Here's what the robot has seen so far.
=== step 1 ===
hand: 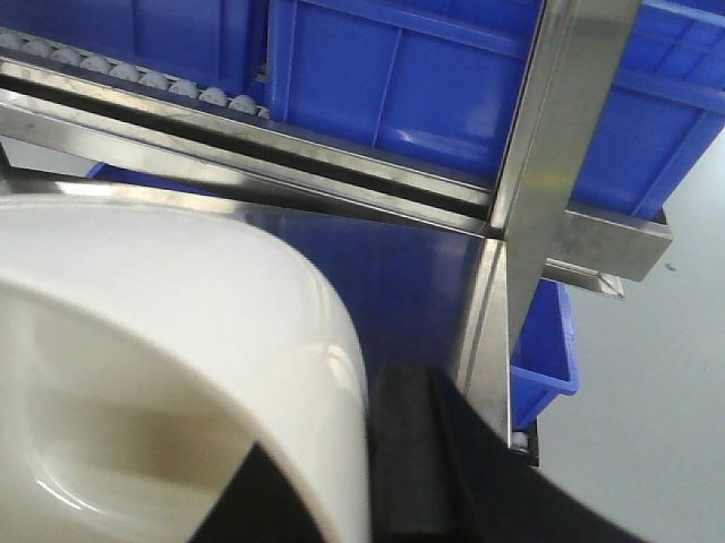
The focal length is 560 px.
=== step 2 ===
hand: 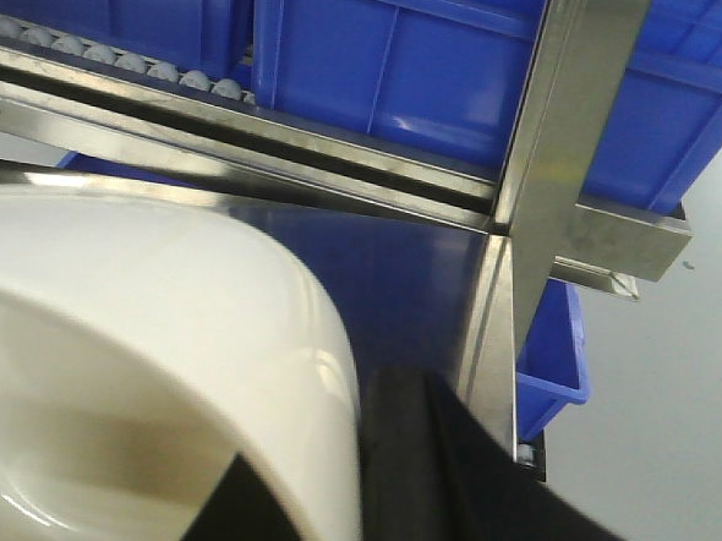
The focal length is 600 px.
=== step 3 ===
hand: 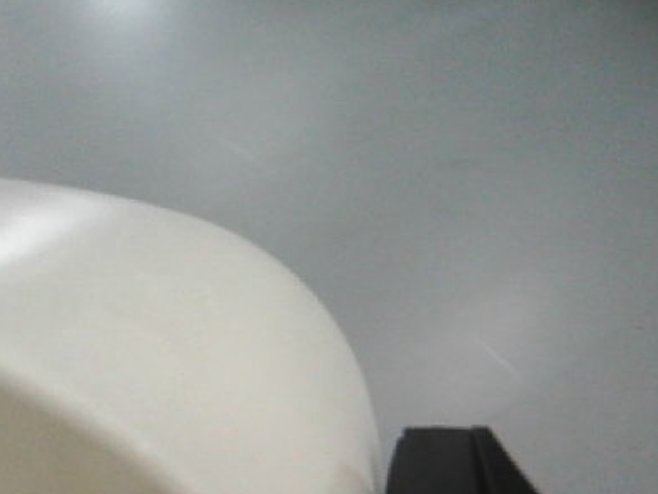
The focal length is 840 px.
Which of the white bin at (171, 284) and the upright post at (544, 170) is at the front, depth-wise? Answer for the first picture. the white bin
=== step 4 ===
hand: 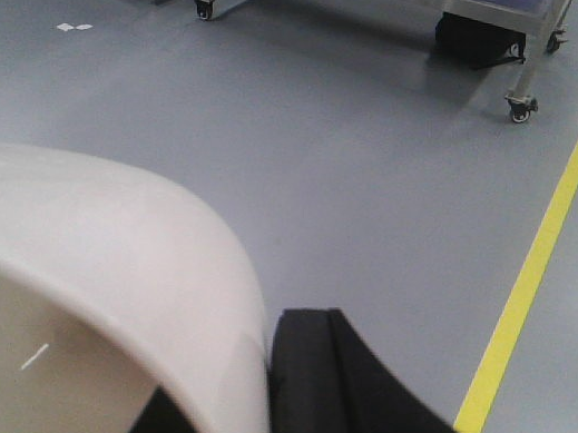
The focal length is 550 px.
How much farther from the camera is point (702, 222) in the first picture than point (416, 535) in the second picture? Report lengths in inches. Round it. 68 inches
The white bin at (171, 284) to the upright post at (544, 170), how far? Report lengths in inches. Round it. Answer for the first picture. approximately 18 inches
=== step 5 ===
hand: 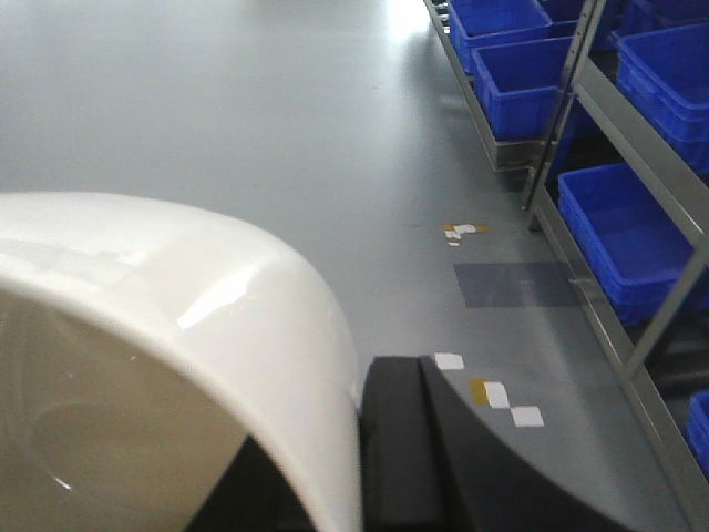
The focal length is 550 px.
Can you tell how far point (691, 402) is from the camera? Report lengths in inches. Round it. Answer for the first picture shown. approximately 51 inches
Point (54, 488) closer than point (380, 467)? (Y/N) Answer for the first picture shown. N
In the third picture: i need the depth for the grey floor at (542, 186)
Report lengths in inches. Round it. approximately 70 inches
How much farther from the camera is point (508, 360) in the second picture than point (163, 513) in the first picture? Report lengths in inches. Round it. 11 inches
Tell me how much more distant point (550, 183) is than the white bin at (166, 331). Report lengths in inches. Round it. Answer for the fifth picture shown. approximately 59 inches
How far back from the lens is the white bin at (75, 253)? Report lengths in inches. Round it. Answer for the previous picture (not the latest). approximately 4 inches
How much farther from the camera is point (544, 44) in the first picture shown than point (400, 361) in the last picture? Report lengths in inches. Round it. 12 inches
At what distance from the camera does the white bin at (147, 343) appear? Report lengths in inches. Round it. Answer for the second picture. approximately 3 inches
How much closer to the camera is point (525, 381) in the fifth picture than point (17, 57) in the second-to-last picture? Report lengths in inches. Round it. 30 inches
